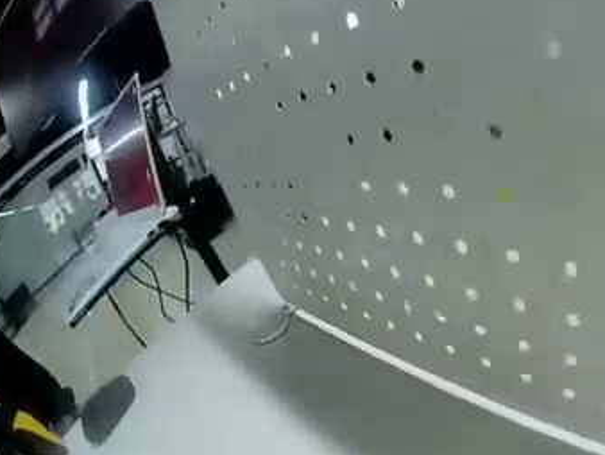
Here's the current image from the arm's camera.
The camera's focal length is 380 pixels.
Input: Does pixel (x=117, y=178) sit beyond the 54 centimetres mark from the camera?
Output: Yes.
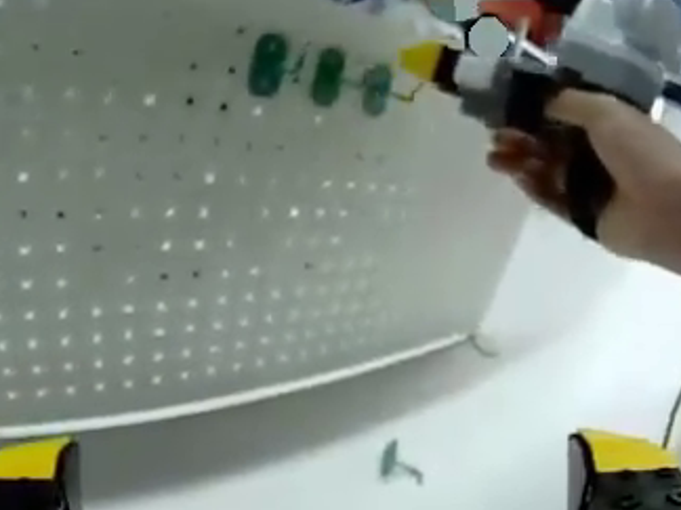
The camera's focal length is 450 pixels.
Input: Does pixel (x=358, y=91) sit beyond the 20 centimetres mark from the camera?
Output: Yes.
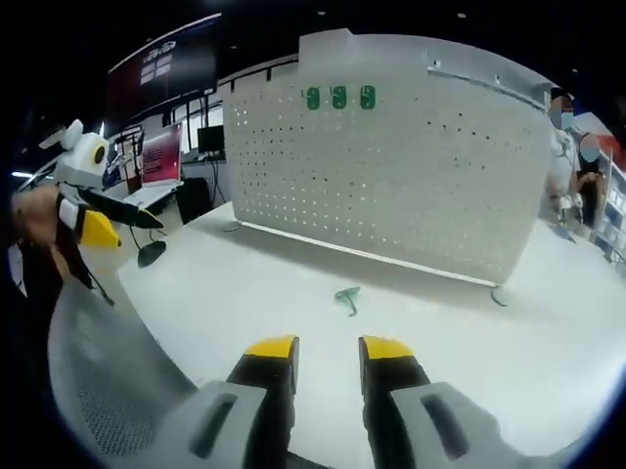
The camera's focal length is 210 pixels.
Input: Does pixel (x=201, y=329) sit beyond the 43 centimetres mark from the camera?
Output: No.
